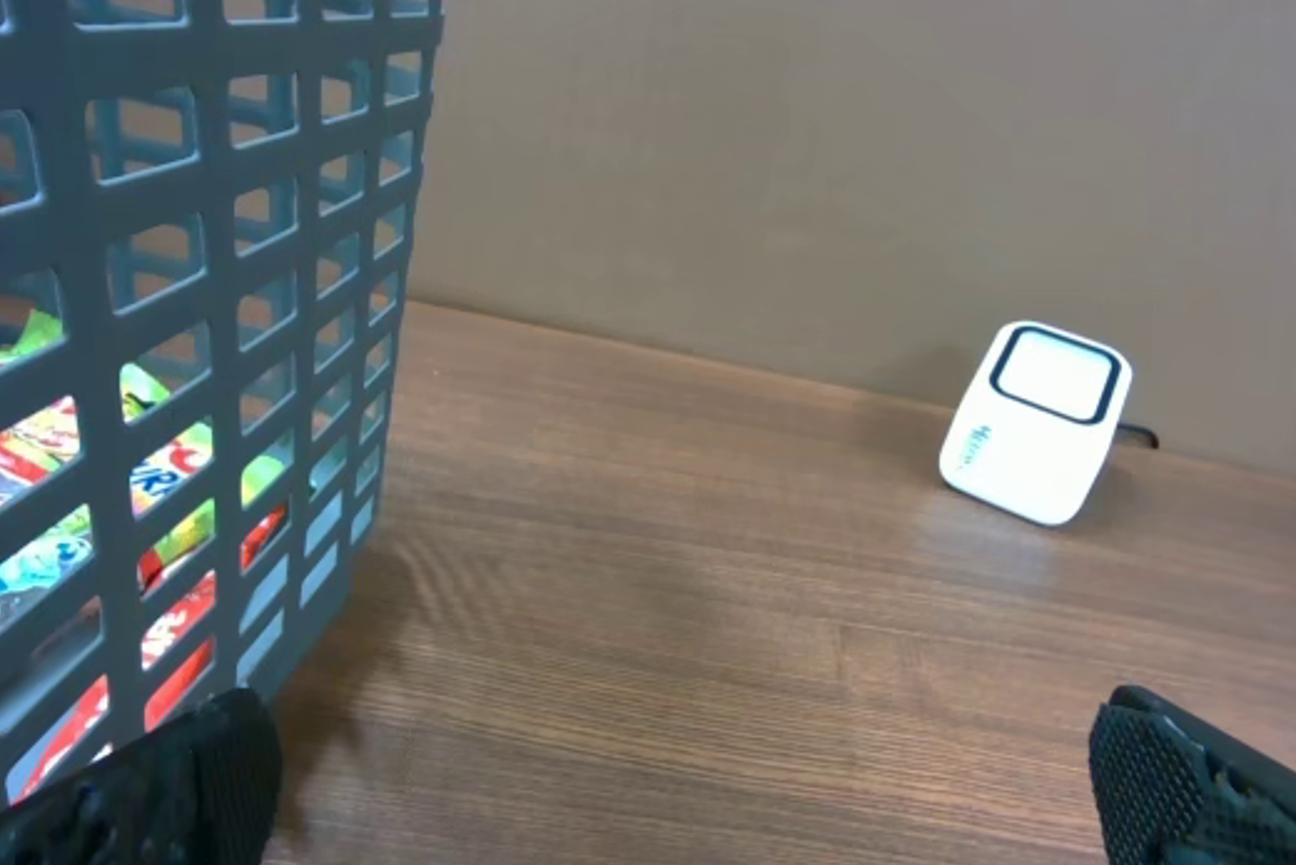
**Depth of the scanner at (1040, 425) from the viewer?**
49.2 cm

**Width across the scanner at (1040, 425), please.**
9.0 cm

